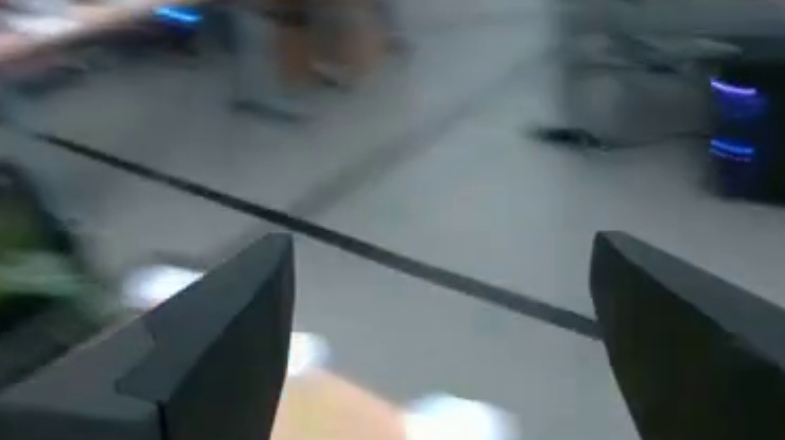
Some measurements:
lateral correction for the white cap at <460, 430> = right 0.018 m
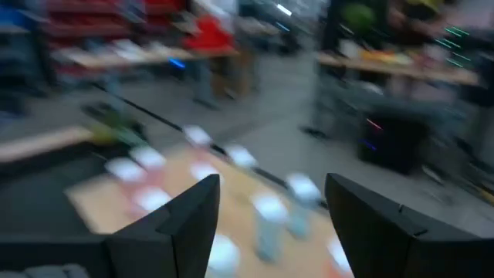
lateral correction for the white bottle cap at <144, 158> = left 0.163 m
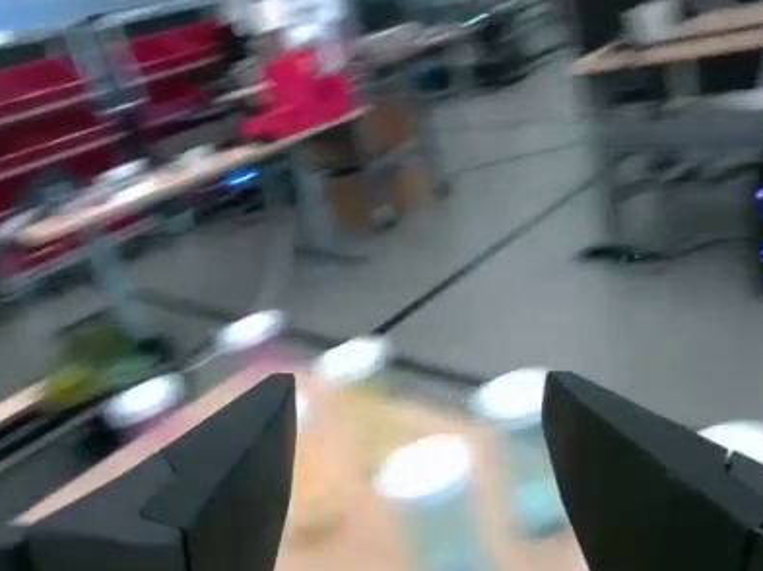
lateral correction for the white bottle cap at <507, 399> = right 0.043 m
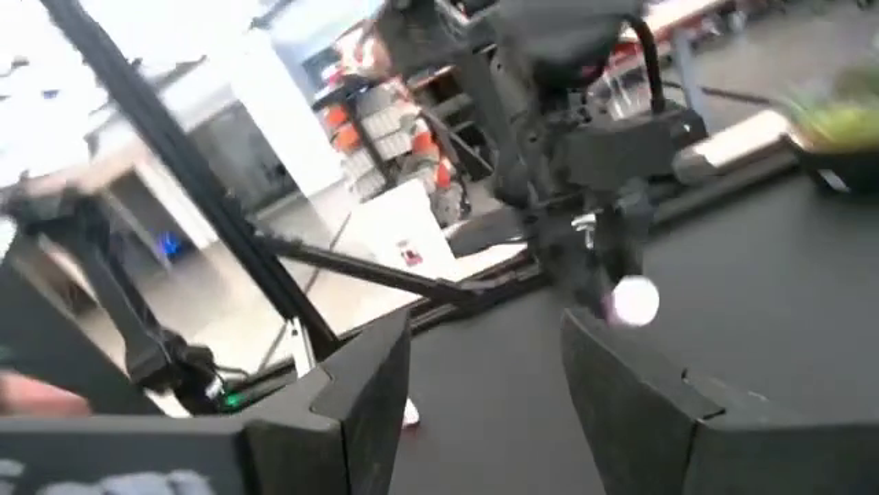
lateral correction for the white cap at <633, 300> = right 0.122 m
